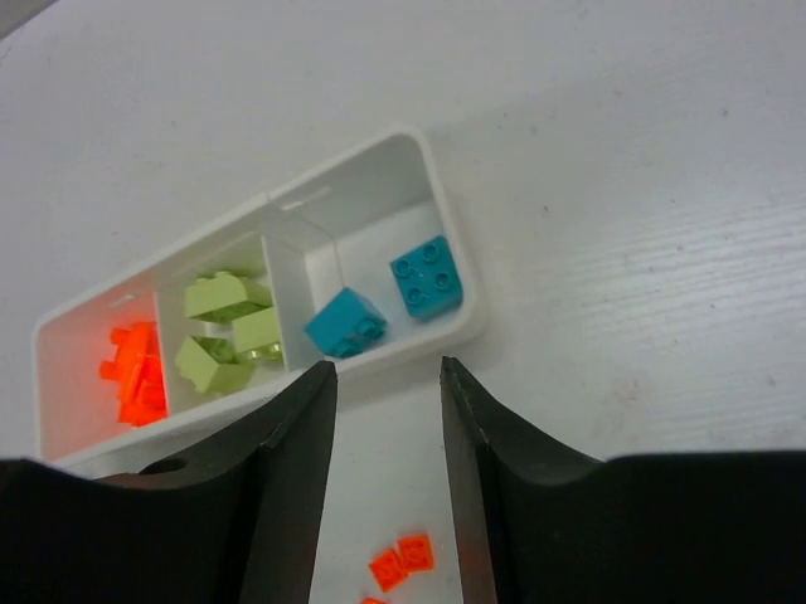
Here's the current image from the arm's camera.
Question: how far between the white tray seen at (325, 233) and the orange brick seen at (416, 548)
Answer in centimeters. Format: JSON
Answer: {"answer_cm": 17.6}

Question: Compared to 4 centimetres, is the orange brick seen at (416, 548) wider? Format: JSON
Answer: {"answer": false}

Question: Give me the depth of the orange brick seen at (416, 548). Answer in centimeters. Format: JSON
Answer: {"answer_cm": 24.8}

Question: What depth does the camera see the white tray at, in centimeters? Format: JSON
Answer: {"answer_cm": 28.7}

